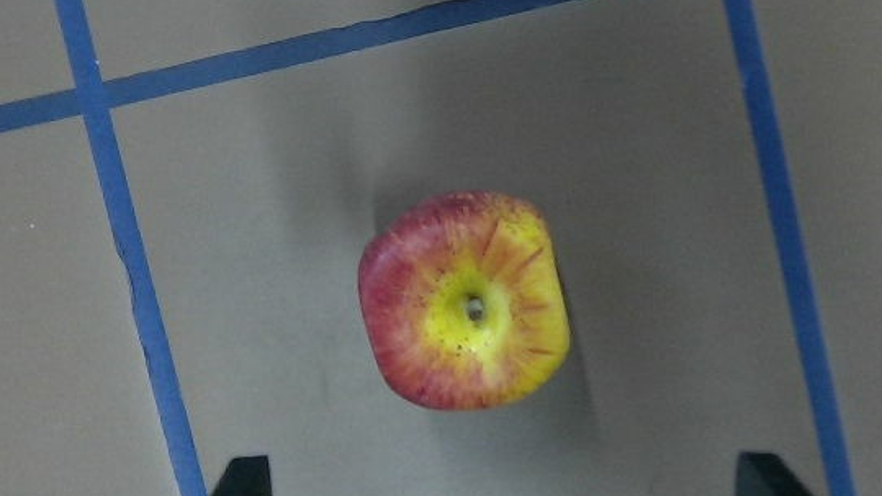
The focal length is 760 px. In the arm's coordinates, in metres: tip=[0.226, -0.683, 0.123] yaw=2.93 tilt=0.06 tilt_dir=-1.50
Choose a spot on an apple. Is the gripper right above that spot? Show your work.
Apple: pixel (467, 302)
Spot straight below the gripper: (493, 375)
Error right in the picture ≈ -0.008 m
Error up in the picture ≈ 0.021 m
Picture right, in the arm's axes = (cos(yaw), sin(yaw)) = (cos(2.93), sin(2.93)) = (-0.978, 0.210)
Picture up, in the arm's axes = (-sin(yaw), cos(yaw)) = (-0.210, -0.978)
Move = error right · picture right + error up · picture up = -0.008 · (-0.978, 0.210) + 0.021 · (-0.210, -0.978) = (0.003, -0.022) m
Target = tip + move = (0.226, -0.683) + (0.003, -0.022) = (0.229, -0.705) m
Length of the move = √(0.003² + (-0.022)²) = 0.022 m
Lined up (within 0.02 m)? 0.022 ≥ 0.02, so no
